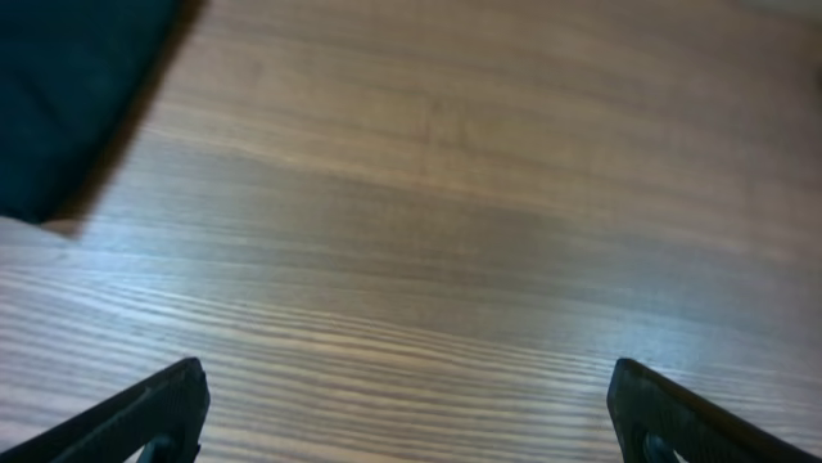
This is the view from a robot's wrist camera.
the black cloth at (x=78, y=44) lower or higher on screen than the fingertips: higher
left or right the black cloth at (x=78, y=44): left
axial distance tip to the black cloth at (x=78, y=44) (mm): 272
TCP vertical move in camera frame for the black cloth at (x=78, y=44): up
